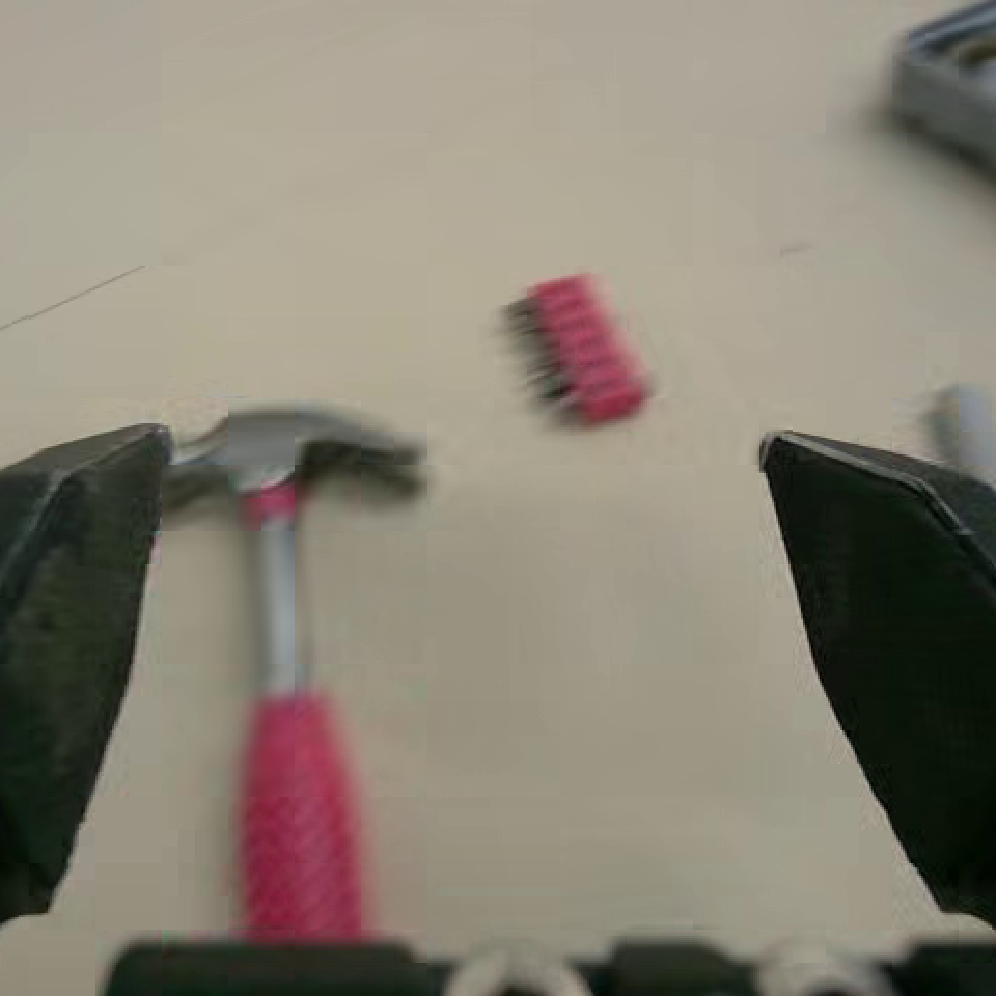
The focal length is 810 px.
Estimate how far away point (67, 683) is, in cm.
6.8
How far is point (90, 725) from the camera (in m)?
0.073
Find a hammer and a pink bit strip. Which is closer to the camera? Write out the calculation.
Hammer: at (279, 687), depth ≈ 17.0 cm
Pink bit strip: at (575, 351), depth ≈ 22.1 cm
Comparison: 17.0 < 22.1
Closer to the camera: hammer
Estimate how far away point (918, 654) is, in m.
0.069
